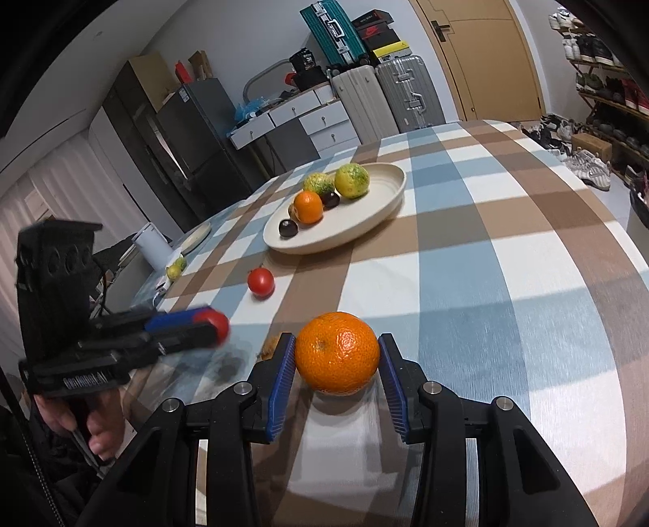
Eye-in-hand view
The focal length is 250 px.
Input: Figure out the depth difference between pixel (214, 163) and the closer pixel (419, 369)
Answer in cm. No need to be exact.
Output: 176 centimeters.
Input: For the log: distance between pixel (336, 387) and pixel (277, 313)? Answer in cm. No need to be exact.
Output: 14 centimeters.
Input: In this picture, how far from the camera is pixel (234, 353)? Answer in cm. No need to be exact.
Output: 21 centimeters.
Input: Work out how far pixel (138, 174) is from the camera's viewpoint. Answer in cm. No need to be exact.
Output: 209 centimeters.
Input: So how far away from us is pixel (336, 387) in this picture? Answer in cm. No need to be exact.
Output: 10 centimeters.
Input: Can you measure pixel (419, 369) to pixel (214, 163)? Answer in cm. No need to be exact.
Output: 235 centimeters.
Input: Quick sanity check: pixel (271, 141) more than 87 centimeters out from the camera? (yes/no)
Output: Yes.
